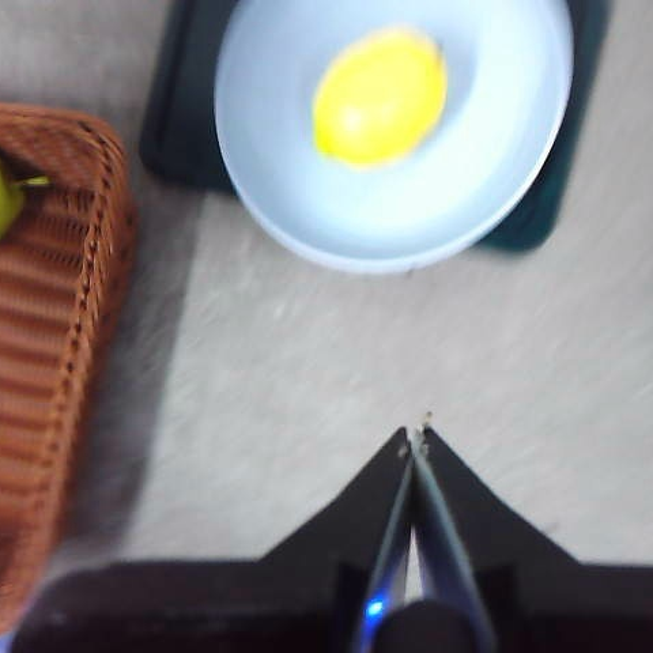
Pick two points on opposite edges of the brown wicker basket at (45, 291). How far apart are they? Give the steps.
Physical size ≈ 24.3 cm
Opposite edges: (51, 110), (51, 548)
Size in pixels = 548 - 110 = 438 px
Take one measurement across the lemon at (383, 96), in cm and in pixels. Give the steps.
Physical size ≈ 6.7 cm
Opposite edges: (314, 96), (445, 96)
Size in pixels = 445 - 314 = 131 px
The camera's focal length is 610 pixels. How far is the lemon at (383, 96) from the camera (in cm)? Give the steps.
Depth = focal length · physical size / size in pixels = 610 · 6.7 / 131 = 31.2 cm
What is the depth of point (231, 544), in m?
0.376
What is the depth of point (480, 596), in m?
0.071
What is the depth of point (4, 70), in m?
0.423
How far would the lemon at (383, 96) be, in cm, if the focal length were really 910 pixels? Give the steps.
Depth = focal length · physical size / size in pixels = 910 · 6.7 / 131 = 46.5 cm
